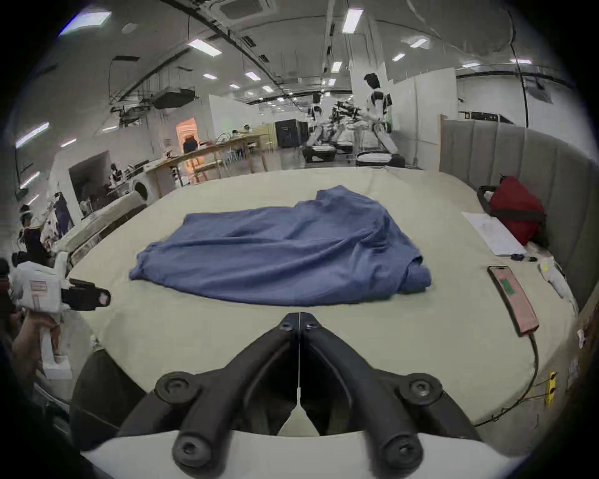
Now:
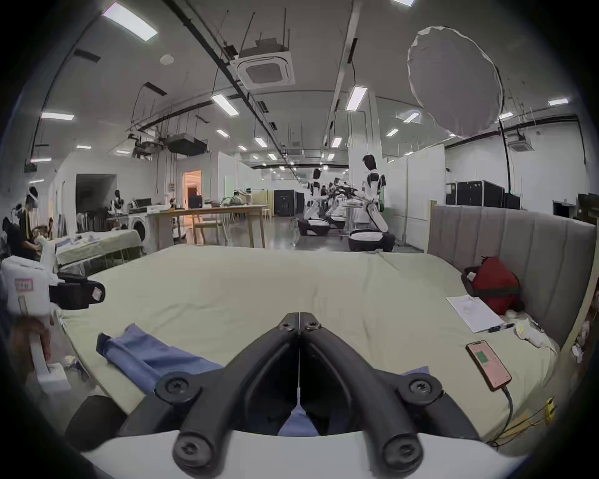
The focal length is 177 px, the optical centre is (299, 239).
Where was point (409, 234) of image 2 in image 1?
[420, 158]
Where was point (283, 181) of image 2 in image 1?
[284, 112]
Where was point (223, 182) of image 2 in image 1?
[219, 124]
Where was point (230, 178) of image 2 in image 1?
[226, 119]
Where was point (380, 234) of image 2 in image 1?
[389, 155]
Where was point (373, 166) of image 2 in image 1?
[377, 85]
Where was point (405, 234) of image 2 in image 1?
[416, 158]
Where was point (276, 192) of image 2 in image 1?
[277, 124]
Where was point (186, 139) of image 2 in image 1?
[171, 92]
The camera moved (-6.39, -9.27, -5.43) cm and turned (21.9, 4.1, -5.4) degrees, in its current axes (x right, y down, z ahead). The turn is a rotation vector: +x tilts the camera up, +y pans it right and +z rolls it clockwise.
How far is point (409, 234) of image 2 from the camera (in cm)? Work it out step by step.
Same point in image 1: (420, 158)
Lens distortion: too large to triangulate
Depth by eye: about 289.9 cm
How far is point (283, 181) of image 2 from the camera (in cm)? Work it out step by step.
Same point in image 1: (284, 112)
Lens distortion: too large to triangulate
Depth by eye: about 840.8 cm
